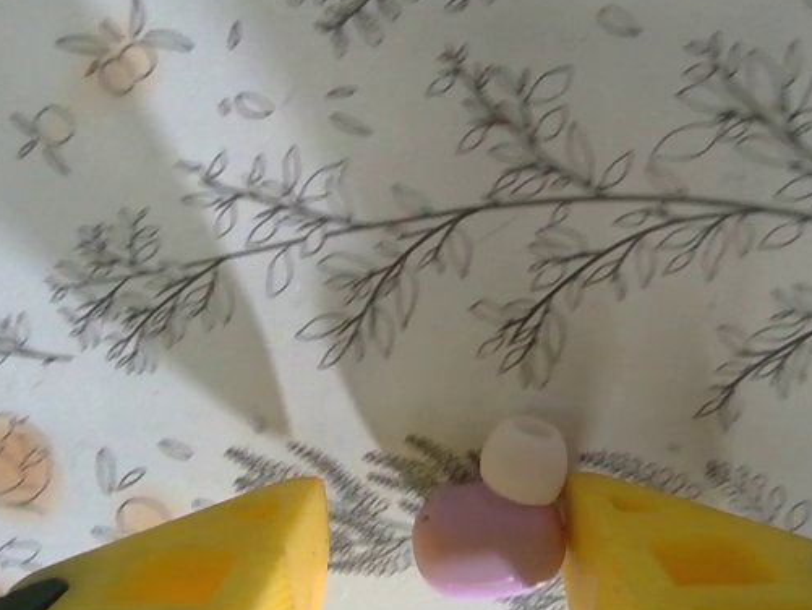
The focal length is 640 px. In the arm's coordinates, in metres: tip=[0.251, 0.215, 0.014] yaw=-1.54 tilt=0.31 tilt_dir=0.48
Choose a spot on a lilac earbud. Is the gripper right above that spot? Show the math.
Lilac earbud: pixel (483, 542)
Spot straight below the gripper: (443, 506)
Error right in the picture ≈ 0.006 m
Error up in the picture ≈ -0.002 m
Picture right, in the arm's axes = (cos(yaw), sin(yaw)) = (cos(-1.54), sin(-1.54)) = (0.031, -1.000)
Picture up, in the arm's axes = (-sin(yaw), cos(yaw)) = (1.000, 0.031)
Move = error right × picture right + error up × picture up = 0.006 × (0.031, -1.000) + (-0.002) × (1.000, 0.031) = (-0.002, -0.006) m
New position = tip + move = (0.251, 0.215) + (-0.002, -0.006) = (0.249, 0.209) m
Distance to move = √((-0.002)² + (-0.006)²) = 0.006 m
Lined up (within 0.02 m)? 0.006 < 0.02, so yes
